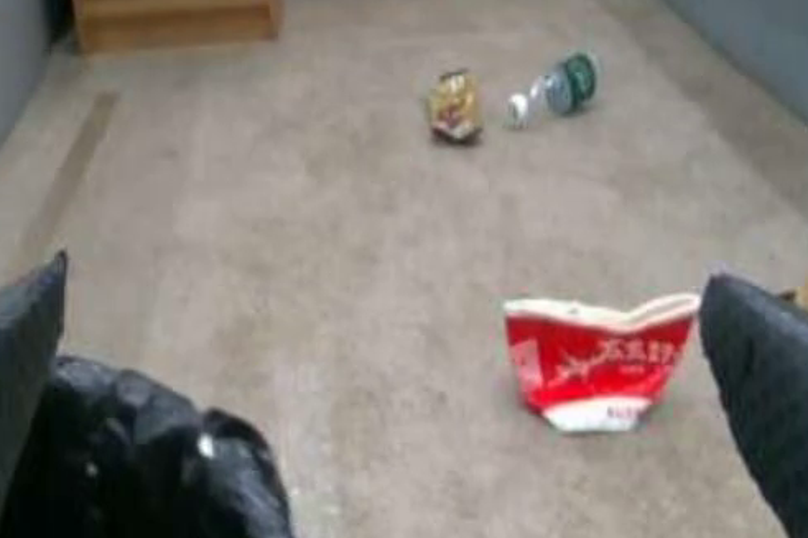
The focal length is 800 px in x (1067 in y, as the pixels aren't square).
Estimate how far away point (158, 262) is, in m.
0.97
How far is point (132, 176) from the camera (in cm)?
116.1
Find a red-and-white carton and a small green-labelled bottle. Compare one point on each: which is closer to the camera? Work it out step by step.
Red-and-white carton: pixel (594, 359), depth ~ 70.1 cm
Small green-labelled bottle: pixel (558, 91), depth ~ 121.7 cm
Compare the depths: 70.1 < 121.7
Answer: red-and-white carton
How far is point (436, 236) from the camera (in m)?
0.98
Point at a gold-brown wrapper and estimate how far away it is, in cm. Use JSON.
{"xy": [451, 106], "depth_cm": 125.1}
